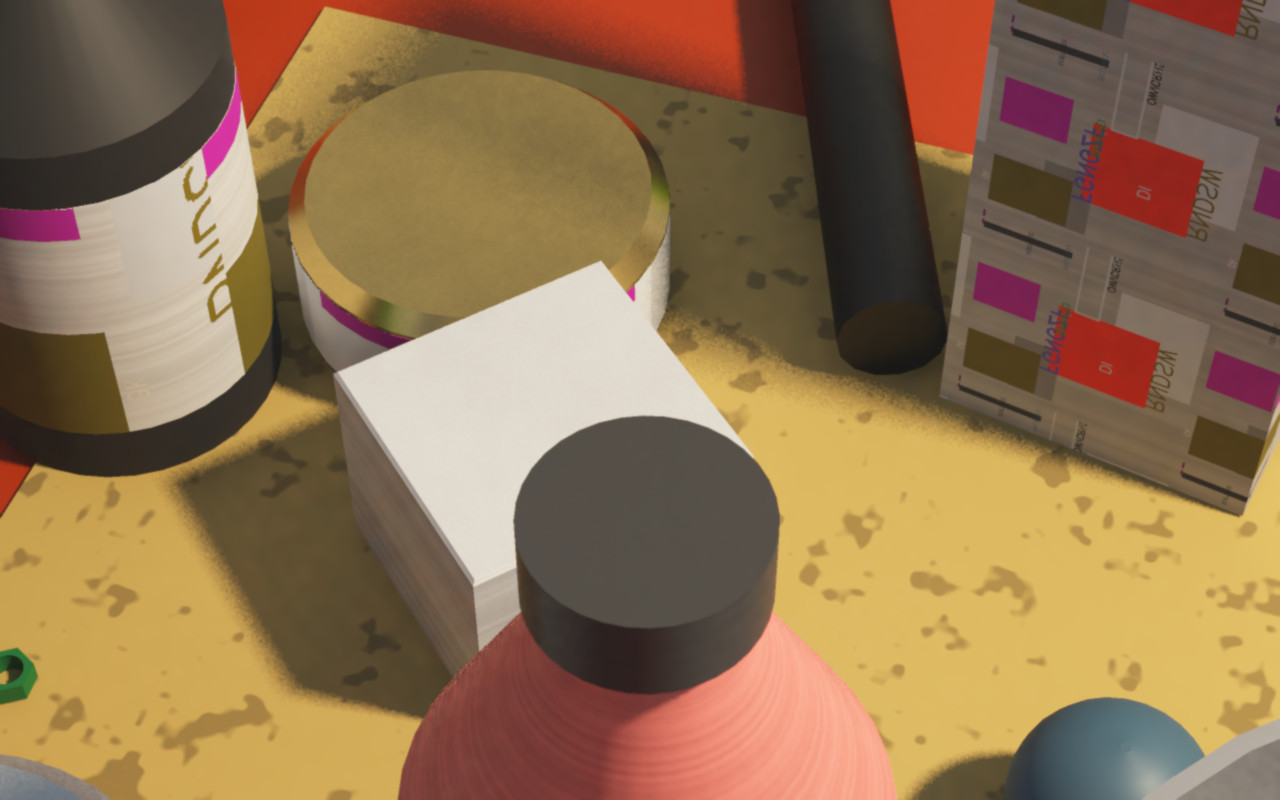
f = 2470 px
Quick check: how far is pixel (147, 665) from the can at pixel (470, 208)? around 12.1cm
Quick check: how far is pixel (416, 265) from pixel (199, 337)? around 4.9cm
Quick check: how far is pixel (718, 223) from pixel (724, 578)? around 32.2cm
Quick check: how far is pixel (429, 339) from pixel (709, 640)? around 23.3cm
